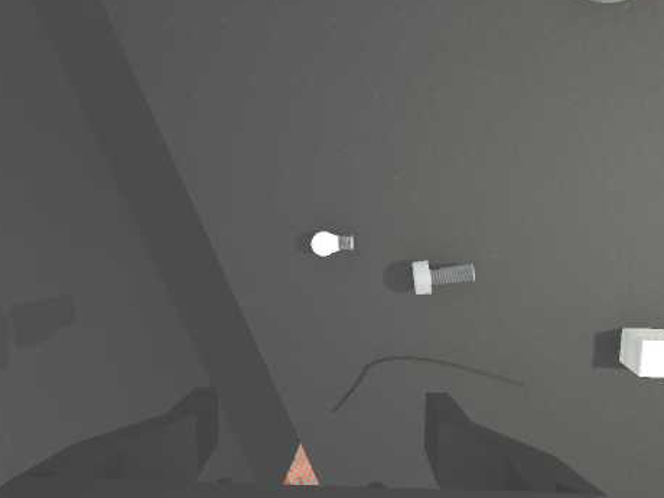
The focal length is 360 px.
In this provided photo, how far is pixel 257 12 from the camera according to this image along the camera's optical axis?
42.6 centimetres

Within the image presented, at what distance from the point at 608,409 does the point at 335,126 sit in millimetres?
460

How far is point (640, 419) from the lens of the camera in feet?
1.327

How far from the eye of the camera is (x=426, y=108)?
1.326 ft

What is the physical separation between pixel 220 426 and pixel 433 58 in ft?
2.400

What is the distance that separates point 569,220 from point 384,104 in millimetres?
241

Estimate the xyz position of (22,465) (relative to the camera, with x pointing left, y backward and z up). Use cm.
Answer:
(35.3, -40.6, -24.7)

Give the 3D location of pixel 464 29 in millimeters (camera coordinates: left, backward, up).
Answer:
(-140, -386, 232)

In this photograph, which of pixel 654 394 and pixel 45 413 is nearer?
pixel 654 394

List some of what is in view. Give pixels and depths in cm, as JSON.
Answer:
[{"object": "block", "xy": [653, 352], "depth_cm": 35.7}, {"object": "bolt", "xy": [439, 276], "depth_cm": 40.2}, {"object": "bulb", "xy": [331, 243], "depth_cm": 42.2}]

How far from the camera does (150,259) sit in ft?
2.358

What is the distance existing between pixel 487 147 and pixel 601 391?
312 mm

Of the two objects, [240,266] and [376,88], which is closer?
[376,88]

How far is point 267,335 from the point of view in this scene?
0.484m

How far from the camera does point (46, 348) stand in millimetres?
478

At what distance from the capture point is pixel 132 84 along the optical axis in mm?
888

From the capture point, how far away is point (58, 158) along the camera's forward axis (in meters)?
0.612
